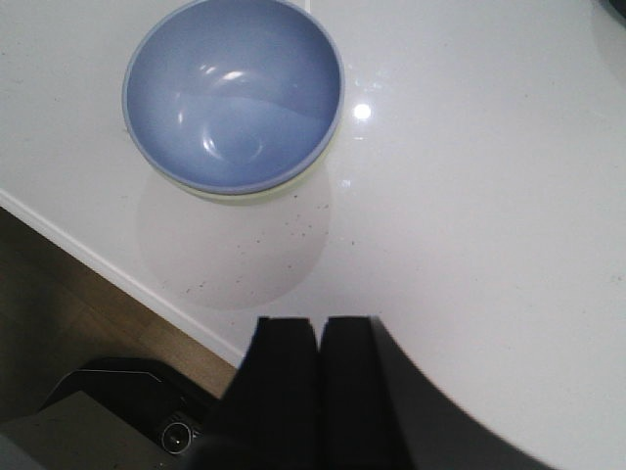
- What depth does the camera see the surface at (44, 391) at?
- 101.5 centimetres
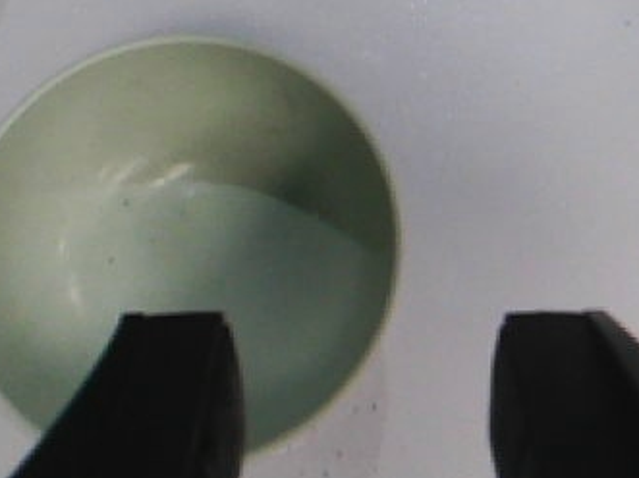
- What depth does the camera see the surface at (8, 214) at?
- 29.9 centimetres
